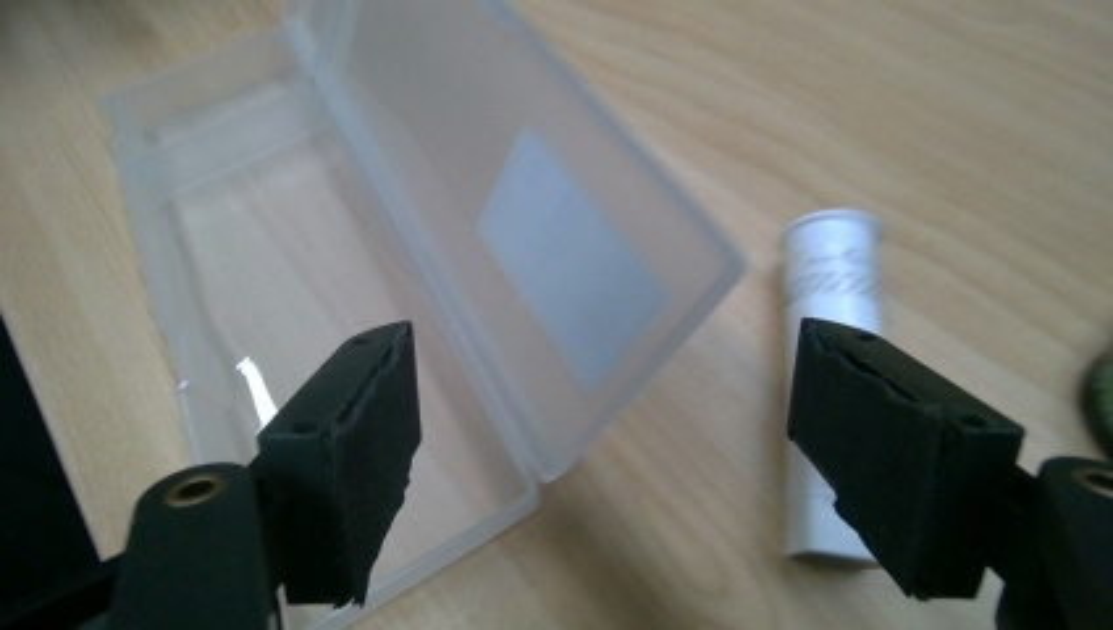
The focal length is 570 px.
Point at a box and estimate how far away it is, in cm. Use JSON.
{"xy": [384, 174], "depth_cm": 20.6}
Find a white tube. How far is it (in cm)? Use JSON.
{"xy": [833, 240], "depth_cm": 15.0}
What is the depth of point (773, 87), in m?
0.21
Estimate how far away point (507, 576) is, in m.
0.14
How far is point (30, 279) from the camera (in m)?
0.19
